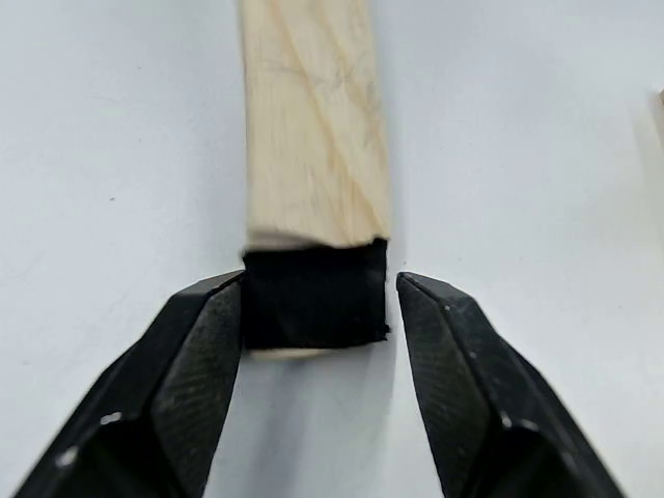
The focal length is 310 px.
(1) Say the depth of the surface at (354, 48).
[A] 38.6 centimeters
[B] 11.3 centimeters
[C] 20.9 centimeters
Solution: [B]
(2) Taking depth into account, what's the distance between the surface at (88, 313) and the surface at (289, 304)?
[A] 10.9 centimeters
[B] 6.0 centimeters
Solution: [B]
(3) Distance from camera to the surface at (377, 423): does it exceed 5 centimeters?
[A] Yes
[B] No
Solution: [A]
